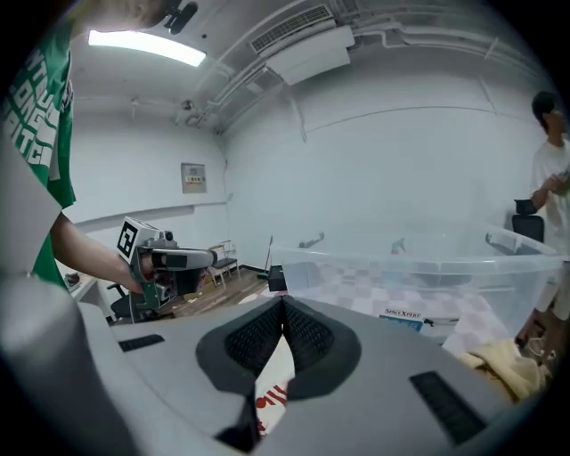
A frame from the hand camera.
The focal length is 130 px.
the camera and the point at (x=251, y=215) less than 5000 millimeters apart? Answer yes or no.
yes
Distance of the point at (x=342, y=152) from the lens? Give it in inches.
54
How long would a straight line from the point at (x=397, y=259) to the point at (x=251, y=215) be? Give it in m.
2.34
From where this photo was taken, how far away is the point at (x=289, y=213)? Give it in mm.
1918
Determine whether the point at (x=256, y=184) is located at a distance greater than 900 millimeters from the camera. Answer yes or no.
yes
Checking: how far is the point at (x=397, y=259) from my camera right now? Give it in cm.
16
